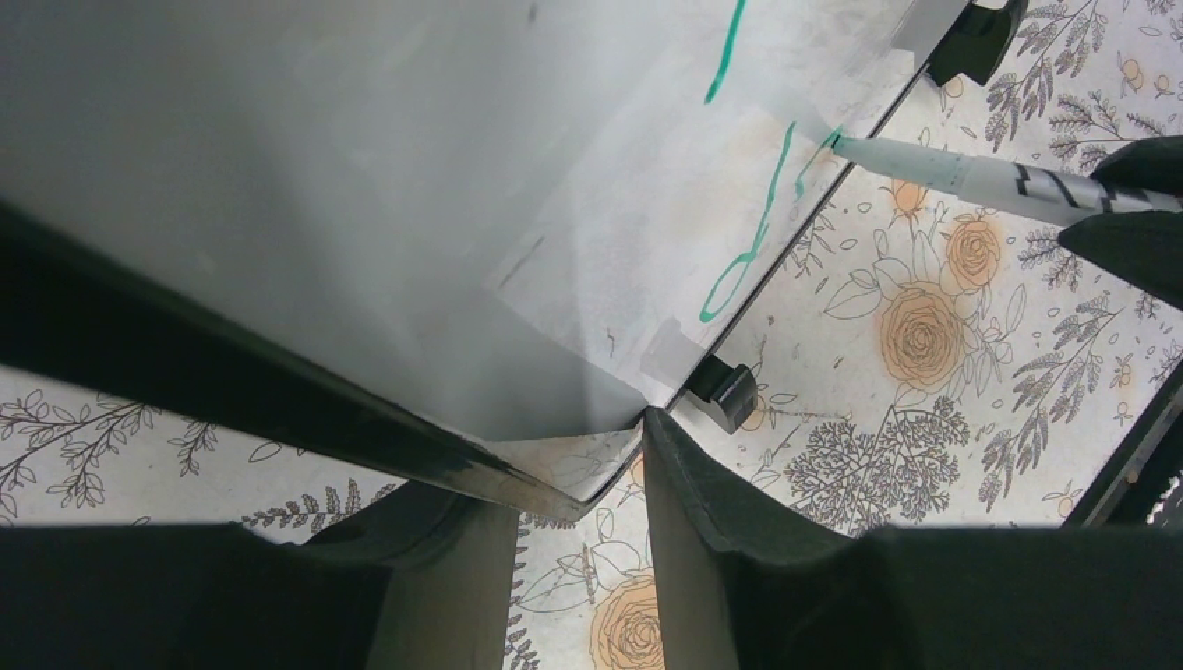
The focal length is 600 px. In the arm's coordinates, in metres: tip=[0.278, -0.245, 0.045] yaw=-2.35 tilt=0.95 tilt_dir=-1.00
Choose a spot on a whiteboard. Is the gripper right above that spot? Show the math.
Whiteboard: pixel (437, 182)
Going straight down, the gripper lands at: (585, 416)
Error right in the image ≈ -0.041 m
Error up in the image ≈ 0.026 m
Image right, in the arm's axes = (cos(yaw), sin(yaw)) = (cos(-2.35), sin(-2.35)) = (-0.703, -0.711)
Image up, in the arm's axes = (-sin(yaw), cos(yaw)) = (0.711, -0.703)
Move = error right × image right + error up × image up = -0.041 × (-0.703, -0.711) + 0.026 × (0.711, -0.703) = (0.047, 0.011) m
Goal = tip + move = (0.278, -0.245) + (0.047, 0.011) = (0.325, -0.234) m
Length of the move = √(0.047² + 0.011²) = 0.048 m
Lined up (within 0.02 m)? 0.048 ≥ 0.02, so no
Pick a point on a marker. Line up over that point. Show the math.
Marker: pixel (1049, 196)
Going straight down, the gripper lands at: (585, 416)
Error right in the image ≈ 0.078 m
Error up in the image ≈ 0.046 m
Image right, in the arm's axes = (cos(yaw), sin(yaw)) = (cos(-2.35), sin(-2.35)) = (-0.703, -0.711)
Image up, in the arm's axes = (-sin(yaw), cos(yaw)) = (0.711, -0.703)
Move = error right × image right + error up × image up = 0.078 × (-0.703, -0.711) + 0.046 × (0.711, -0.703) = (-0.022, -0.088) m
Goal = tip + move = (0.278, -0.245) + (-0.022, -0.088) = (0.256, -0.333) m
Length of the move = √((-0.022)² + (-0.088)²) = 0.091 m
Lined up before the move (within 0.02 m)? 0.091 ≥ 0.02, so no
